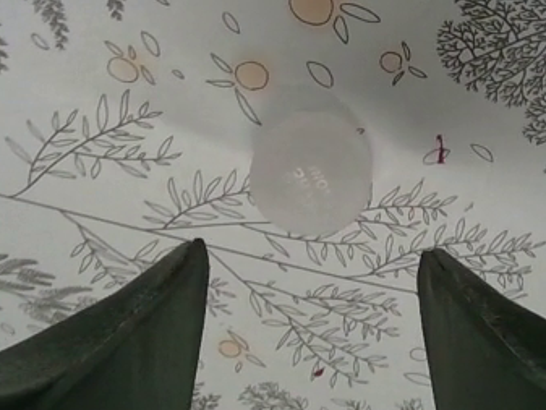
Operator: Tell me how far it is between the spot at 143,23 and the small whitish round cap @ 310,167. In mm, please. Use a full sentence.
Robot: Measured point to point, the spot at 143,23 and the small whitish round cap @ 310,167 are 58 mm apart.
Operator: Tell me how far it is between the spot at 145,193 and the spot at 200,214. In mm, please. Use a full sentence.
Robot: Measured point to point, the spot at 145,193 and the spot at 200,214 are 17 mm apart.
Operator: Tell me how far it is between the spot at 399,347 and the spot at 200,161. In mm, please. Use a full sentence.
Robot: Measured point to point, the spot at 399,347 and the spot at 200,161 are 89 mm apart.
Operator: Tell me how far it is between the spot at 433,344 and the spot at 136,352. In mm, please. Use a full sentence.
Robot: Measured point to point, the spot at 433,344 and the spot at 136,352 are 64 mm apart.
